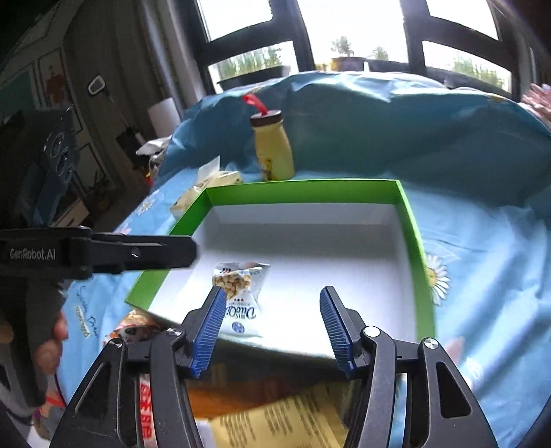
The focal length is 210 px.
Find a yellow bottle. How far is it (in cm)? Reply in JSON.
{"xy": [274, 153], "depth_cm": 37.4}
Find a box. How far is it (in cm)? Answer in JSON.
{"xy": [349, 235], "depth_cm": 26.7}
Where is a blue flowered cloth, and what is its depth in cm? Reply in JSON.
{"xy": [356, 137], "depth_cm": 37.1}
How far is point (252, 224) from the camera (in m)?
0.326
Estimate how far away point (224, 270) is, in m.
0.218
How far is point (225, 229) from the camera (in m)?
0.334
